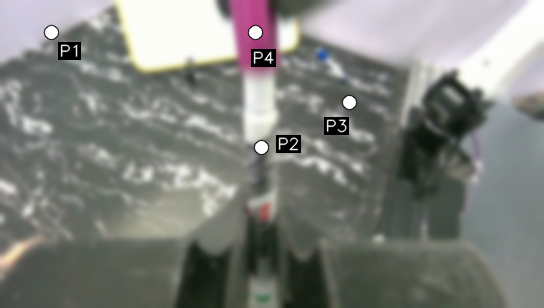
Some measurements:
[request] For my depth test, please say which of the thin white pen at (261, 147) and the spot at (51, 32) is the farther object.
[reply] spot at (51, 32)
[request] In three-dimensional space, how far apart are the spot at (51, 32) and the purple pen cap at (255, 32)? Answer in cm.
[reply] 71.8
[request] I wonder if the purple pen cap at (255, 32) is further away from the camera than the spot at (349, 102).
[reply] Nope
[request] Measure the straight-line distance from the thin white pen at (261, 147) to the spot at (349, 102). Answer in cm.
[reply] 53.3
